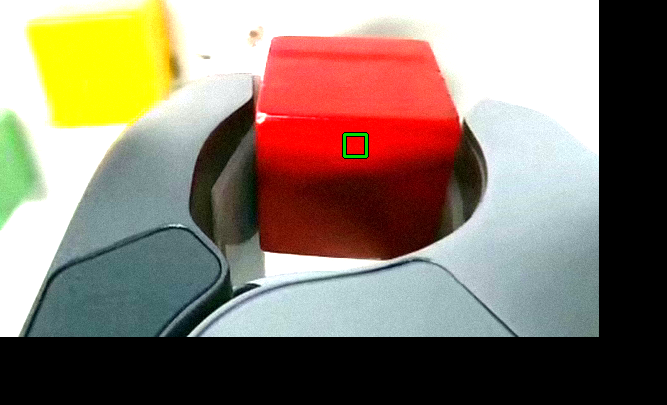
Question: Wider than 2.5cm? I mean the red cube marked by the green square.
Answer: Yes.

